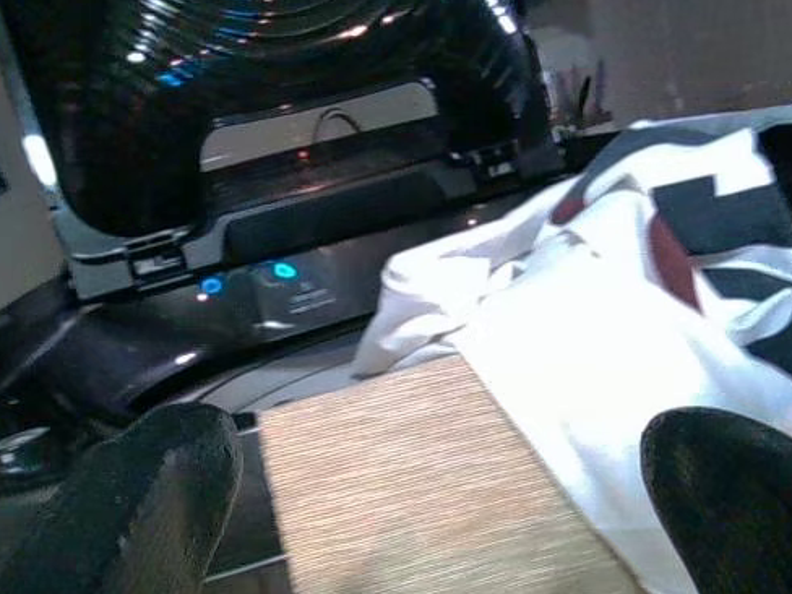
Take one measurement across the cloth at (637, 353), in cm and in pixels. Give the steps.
Real size ~ 13.5 cm
Edges: (547, 466), (773, 186)
Apparent size = sqrt((773 - 547)**2 + (466 - 186)**2) = 360 px
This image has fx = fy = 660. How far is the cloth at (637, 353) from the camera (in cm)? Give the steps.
Distance = focal length * real size / apparent size = 660 * 13.5 / 360 = 24.8 cm
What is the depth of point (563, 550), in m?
0.259
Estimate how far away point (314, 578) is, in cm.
24.7
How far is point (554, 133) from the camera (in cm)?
64.8
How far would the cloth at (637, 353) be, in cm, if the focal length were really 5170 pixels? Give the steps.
Distance = focal length * real size / apparent size = 5170 * 13.5 / 360 = 193.9 cm
